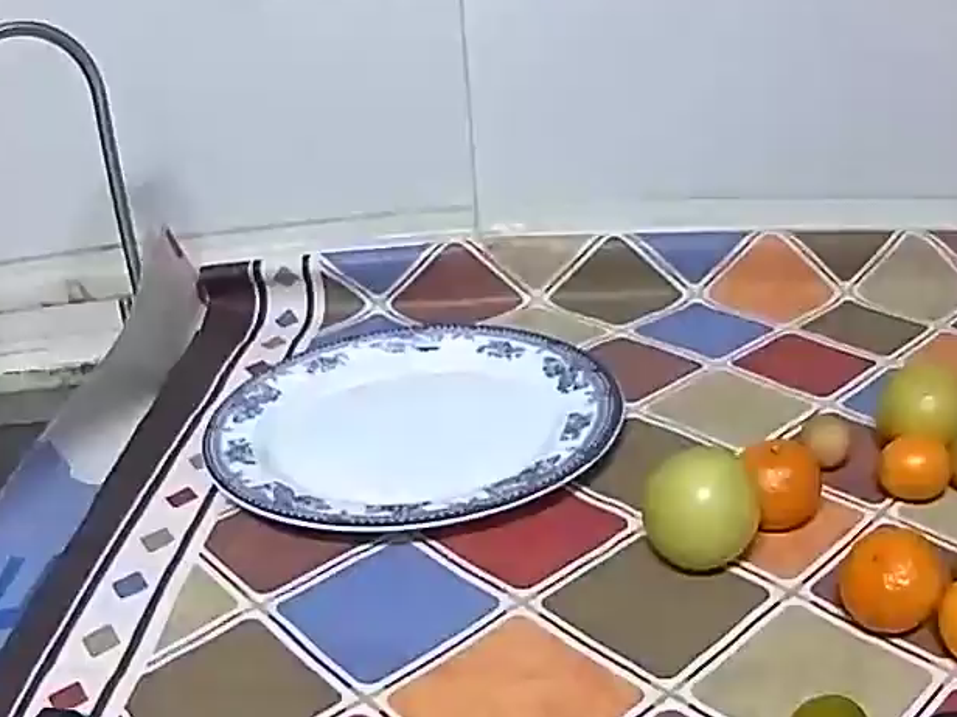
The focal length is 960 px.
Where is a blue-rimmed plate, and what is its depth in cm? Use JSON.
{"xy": [441, 424], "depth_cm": 50.9}
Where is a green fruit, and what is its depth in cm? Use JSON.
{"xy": [701, 502], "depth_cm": 37.2}
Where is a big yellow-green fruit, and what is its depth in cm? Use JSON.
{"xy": [925, 396], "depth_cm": 43.3}
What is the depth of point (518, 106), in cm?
62.5
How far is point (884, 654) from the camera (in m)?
0.339
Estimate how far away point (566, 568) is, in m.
0.398
